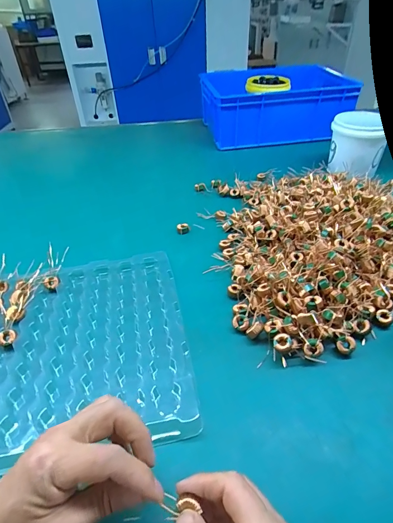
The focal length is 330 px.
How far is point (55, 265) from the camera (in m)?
0.489
